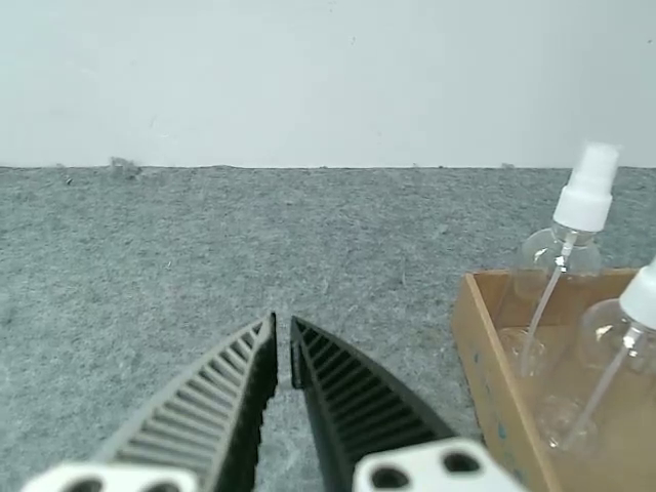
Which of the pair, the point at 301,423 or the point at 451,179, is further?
the point at 451,179

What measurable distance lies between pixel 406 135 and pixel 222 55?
9.30 inches

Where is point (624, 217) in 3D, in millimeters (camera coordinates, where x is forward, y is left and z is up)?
(499, -320, 35)

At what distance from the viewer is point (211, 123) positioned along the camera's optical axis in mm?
583

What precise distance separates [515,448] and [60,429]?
0.945ft

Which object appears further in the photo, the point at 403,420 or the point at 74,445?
the point at 74,445

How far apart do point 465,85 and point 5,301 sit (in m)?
0.50

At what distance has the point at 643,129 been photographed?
0.55 metres

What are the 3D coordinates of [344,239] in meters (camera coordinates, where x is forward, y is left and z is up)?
(0.469, -0.018, 0.011)

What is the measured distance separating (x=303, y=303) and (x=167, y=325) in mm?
114

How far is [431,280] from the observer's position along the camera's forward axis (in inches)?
16.81

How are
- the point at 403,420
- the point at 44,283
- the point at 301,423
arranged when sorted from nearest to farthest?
the point at 403,420, the point at 301,423, the point at 44,283

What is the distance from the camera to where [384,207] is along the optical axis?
51.0 centimetres

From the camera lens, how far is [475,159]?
1.944 ft

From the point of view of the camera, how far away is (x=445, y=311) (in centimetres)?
39.8

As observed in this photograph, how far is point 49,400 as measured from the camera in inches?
12.92

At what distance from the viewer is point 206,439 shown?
0.08 m

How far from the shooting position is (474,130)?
565 millimetres

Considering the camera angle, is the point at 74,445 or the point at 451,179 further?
the point at 451,179

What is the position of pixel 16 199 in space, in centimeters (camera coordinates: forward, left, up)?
(50.1, 33.6, 5.5)

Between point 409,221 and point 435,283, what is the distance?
0.302 feet

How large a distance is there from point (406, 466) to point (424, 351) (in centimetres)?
30.5

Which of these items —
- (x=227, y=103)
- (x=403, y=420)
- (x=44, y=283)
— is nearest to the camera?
(x=403, y=420)
